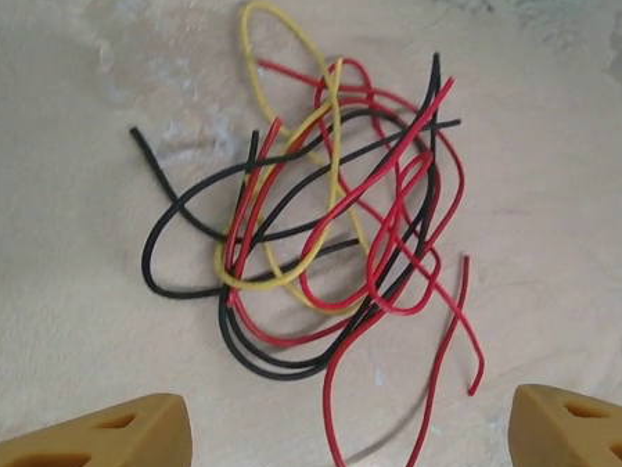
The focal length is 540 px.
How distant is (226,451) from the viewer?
0.745 ft

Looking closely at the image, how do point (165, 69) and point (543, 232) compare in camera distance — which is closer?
point (165, 69)

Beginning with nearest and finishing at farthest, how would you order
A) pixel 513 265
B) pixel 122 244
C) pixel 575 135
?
pixel 122 244 → pixel 513 265 → pixel 575 135

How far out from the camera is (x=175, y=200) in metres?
0.23

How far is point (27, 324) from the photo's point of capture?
7.93 inches

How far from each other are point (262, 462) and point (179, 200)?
116 mm

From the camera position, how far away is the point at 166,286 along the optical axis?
0.742 feet

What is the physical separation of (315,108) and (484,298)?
0.473ft

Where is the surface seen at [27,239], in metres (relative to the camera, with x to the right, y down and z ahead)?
(-0.105, 0.002, 0.205)

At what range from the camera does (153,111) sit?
0.23 meters

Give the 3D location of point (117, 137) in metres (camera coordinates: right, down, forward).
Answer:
(-0.080, -0.040, 0.226)

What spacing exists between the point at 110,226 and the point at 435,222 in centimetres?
16.9

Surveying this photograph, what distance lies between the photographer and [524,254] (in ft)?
1.07

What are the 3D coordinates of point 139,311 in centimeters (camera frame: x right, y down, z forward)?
(-6.8, 3.1, 22.0)

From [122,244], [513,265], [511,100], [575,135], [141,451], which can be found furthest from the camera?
[575,135]

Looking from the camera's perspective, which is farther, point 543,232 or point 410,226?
point 543,232

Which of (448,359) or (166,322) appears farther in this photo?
(448,359)

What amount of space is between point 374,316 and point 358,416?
0.05 metres

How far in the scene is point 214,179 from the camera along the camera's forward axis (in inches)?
8.99

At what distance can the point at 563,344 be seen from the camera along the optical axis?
33.1 cm

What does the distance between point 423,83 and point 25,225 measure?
21.8cm

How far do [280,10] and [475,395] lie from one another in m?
0.23

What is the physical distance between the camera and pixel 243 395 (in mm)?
234
